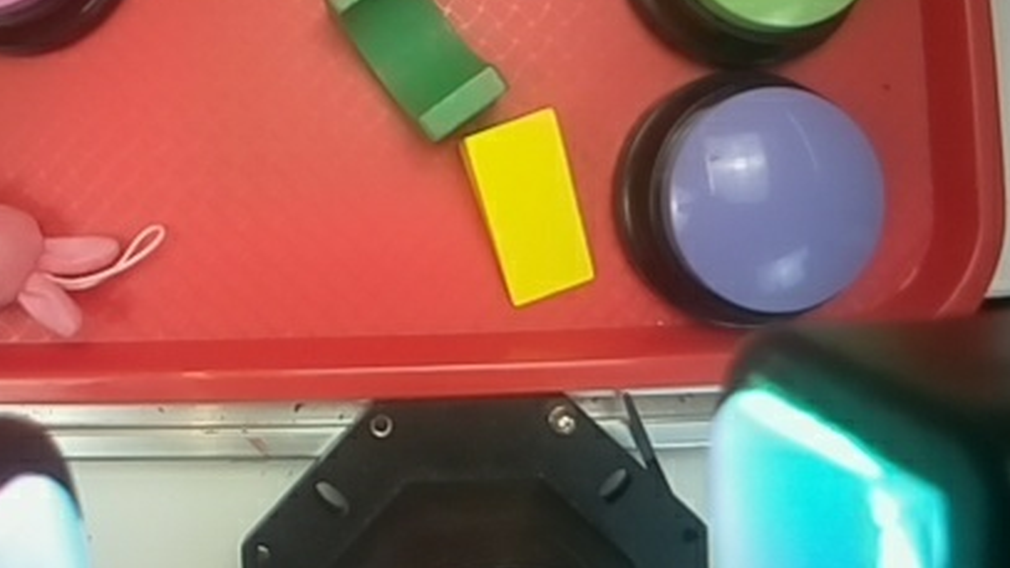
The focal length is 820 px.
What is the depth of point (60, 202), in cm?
28.7
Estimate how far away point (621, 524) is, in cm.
26.2
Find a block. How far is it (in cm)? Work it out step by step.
Location: (415, 35)
Edges: (373, 71), (447, 17)
Size in the image = √((447 - 373)² + (71 - 17)²) = 92 px
True size ≈ 3.0 cm
Depth = focal length × true size / size in the image = 820 × 3.0 / 92 = 26.7 cm
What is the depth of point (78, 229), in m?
0.286
